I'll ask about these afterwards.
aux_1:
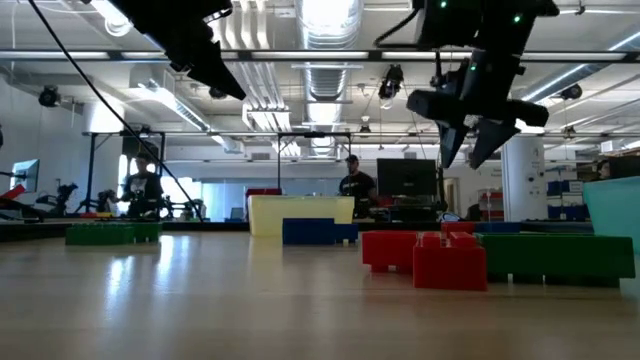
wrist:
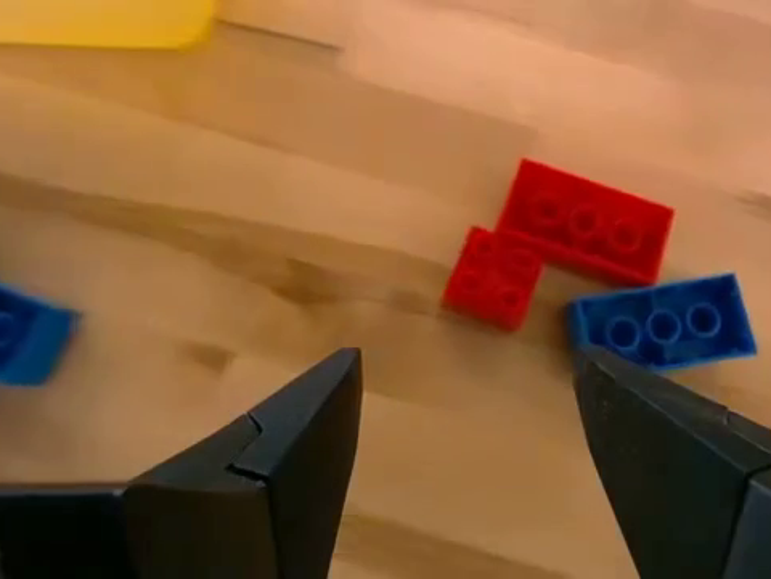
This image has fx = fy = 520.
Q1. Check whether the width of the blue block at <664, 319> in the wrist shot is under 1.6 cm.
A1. No.

